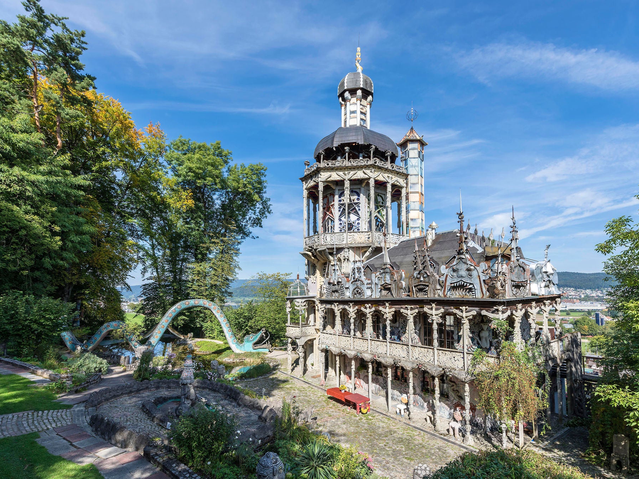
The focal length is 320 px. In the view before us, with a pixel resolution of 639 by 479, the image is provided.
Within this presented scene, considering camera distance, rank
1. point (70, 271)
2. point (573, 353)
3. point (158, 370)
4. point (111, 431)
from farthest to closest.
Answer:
point (70, 271) → point (158, 370) → point (573, 353) → point (111, 431)

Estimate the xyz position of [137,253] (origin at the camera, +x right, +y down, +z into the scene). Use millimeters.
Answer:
(-18767, 1400, 32958)

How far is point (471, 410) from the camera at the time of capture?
16.0m

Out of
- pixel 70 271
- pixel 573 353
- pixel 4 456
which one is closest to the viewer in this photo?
pixel 4 456

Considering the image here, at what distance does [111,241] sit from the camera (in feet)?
99.2

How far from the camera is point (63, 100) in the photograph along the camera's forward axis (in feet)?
88.7

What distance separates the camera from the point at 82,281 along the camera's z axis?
27.6m

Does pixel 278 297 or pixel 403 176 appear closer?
pixel 403 176

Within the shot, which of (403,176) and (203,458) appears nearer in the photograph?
(203,458)

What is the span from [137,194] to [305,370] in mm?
25046

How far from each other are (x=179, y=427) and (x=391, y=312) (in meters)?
11.6

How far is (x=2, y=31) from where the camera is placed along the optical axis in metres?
22.8

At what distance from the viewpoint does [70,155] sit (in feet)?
92.3

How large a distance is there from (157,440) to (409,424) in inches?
462

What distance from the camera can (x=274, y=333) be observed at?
37.4m

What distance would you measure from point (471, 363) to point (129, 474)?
43.9ft

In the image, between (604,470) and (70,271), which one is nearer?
(604,470)

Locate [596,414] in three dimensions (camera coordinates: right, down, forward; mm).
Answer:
(11592, 7302, 12964)

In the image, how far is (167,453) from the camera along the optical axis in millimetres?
10490

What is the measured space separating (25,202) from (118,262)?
33.6 feet

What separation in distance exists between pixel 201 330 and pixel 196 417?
30.5 meters

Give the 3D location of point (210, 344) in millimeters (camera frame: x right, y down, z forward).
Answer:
(-11812, 11412, 34579)

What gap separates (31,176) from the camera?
69.9 feet
